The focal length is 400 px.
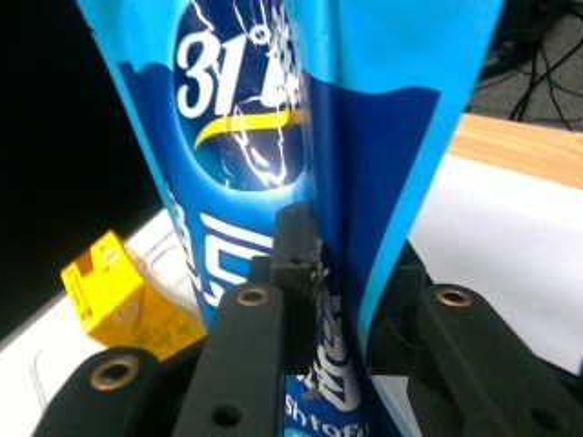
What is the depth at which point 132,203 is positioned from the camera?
1158 mm

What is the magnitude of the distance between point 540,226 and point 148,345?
0.883 feet

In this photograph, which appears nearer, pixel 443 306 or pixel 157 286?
pixel 443 306

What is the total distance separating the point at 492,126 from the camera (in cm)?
38.0

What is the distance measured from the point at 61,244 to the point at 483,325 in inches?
47.14

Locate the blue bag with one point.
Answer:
(270, 137)

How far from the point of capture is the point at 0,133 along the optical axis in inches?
34.91

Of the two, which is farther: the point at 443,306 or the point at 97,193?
the point at 97,193

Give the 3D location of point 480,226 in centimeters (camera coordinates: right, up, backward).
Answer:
(13.9, -0.6, -29.1)

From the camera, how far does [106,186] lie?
3.562 feet

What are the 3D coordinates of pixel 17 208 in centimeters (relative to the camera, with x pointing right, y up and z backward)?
(-67.5, 2.5, -96.8)

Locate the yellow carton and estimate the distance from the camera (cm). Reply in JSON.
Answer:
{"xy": [121, 301], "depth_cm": 20.9}

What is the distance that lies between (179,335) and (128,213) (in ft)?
3.311

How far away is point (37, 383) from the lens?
348mm

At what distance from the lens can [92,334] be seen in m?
0.205

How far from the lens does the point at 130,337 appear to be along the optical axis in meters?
0.223

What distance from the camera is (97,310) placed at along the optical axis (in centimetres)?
21.0

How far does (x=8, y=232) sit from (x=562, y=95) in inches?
63.40

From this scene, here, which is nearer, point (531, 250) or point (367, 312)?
point (367, 312)
